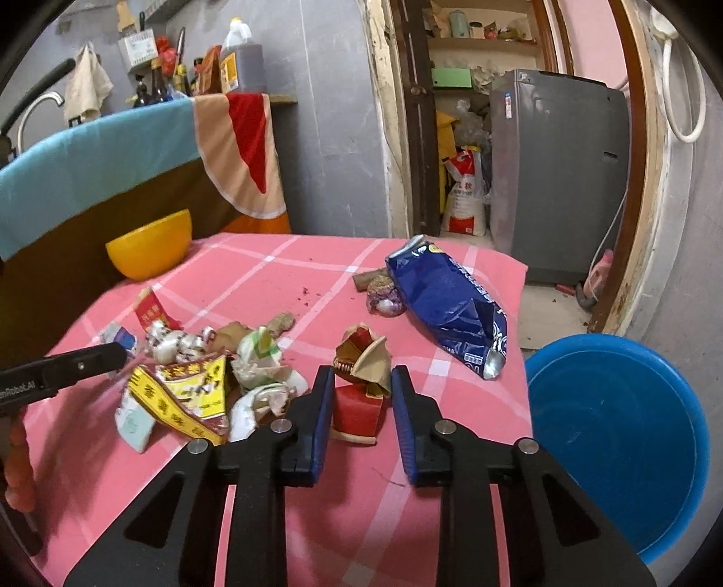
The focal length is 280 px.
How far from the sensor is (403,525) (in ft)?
0.246

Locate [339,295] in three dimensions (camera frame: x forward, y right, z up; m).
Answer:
(0.223, -0.016, 0.004)

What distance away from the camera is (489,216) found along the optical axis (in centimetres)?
139.7

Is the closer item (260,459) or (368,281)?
(260,459)

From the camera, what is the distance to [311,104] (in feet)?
1.792

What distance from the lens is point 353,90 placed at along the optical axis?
50.1 centimetres

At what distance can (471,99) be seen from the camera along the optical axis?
1.094 meters

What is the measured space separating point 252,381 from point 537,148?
1024 mm

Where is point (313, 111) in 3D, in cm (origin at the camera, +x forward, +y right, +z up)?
(55.6, -11.1, 46.4)

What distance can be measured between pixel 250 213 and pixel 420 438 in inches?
21.62

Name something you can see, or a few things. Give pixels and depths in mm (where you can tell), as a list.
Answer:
- large blue bag [448,306]: 144 mm
- torn red-and-tan carton [361,389]: 112 mm
- grey appliance [561,176]: 704 mm
- blue bucket [620,428]
- yellow packet [185,393]: 125 mm

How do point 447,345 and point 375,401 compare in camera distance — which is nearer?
point 375,401

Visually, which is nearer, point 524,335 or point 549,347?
point 549,347

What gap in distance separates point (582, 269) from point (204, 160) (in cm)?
126.7

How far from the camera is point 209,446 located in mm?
63

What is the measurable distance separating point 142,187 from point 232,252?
204 mm

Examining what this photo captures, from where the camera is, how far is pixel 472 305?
0.133 metres

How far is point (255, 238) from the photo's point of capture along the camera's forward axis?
1.145 ft
